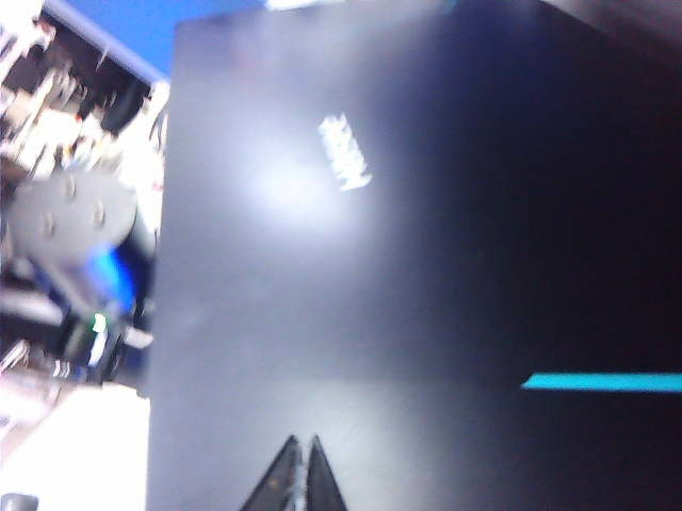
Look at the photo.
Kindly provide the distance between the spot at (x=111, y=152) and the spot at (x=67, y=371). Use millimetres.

3274

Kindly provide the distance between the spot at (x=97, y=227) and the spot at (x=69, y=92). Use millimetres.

3992

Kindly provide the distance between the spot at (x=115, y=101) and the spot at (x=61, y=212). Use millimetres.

3392

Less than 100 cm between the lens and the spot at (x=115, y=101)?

No

